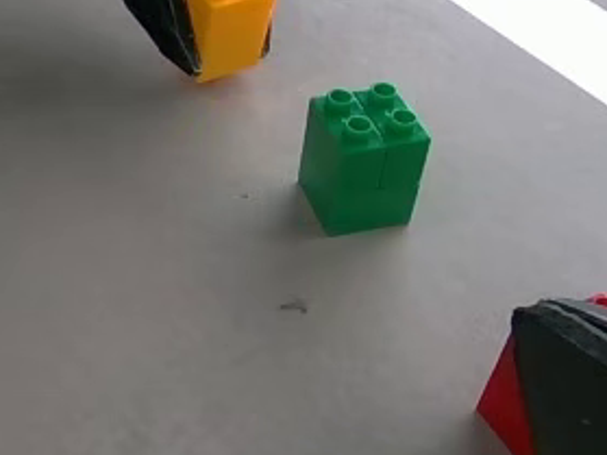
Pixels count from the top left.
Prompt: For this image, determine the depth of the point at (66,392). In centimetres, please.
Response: 24.1 centimetres

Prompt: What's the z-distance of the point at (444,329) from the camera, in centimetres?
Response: 27.7 centimetres

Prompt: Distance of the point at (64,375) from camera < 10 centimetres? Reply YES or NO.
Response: NO

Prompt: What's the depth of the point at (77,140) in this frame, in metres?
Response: 0.325 metres

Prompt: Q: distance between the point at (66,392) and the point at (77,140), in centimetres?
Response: 11.9 centimetres

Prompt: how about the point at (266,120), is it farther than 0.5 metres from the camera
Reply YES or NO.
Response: NO

